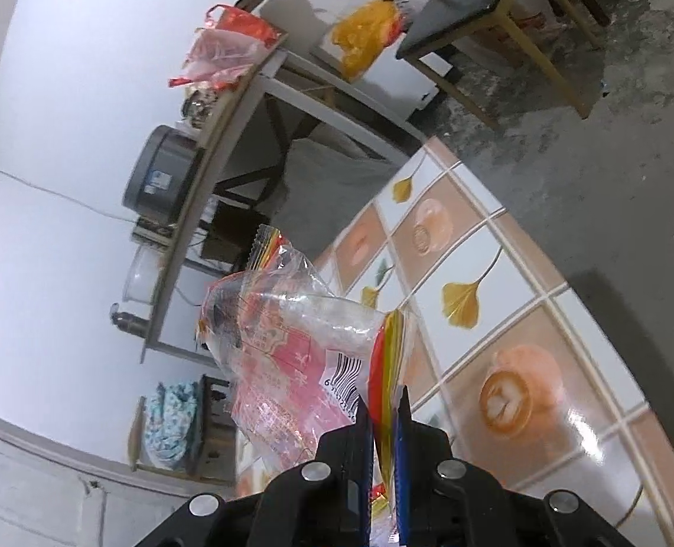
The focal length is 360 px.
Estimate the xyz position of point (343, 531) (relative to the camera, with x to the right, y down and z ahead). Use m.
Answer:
(0.000, 0.053, 0.062)

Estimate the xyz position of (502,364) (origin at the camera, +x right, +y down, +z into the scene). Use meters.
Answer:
(0.105, 0.057, 0.208)

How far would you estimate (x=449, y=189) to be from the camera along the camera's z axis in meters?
0.336

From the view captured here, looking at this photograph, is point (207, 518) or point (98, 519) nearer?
point (207, 518)

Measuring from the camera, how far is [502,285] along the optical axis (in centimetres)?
23.4

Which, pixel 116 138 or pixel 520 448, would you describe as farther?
pixel 116 138

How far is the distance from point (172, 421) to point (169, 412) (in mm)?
49

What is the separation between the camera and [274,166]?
1848 mm

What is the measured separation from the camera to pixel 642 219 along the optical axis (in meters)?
0.533

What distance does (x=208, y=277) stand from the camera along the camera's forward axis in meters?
1.876

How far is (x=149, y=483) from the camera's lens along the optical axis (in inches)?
58.99

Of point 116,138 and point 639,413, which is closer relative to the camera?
point 639,413

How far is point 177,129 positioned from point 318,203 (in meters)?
0.661

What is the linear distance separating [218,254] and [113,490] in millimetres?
1440

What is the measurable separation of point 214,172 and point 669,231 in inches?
40.77

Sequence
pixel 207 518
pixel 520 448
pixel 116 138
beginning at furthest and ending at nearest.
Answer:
pixel 116 138
pixel 520 448
pixel 207 518

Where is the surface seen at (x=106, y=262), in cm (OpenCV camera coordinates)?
(-155.6, -11.6, 208.9)

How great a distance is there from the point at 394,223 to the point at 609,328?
1.601 ft

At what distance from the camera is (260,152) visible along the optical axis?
1826 millimetres

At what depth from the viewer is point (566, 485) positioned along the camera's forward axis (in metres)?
0.135

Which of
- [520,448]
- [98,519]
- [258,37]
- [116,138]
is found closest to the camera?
[520,448]

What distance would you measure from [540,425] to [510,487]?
41mm

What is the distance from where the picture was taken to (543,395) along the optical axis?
17.3 cm
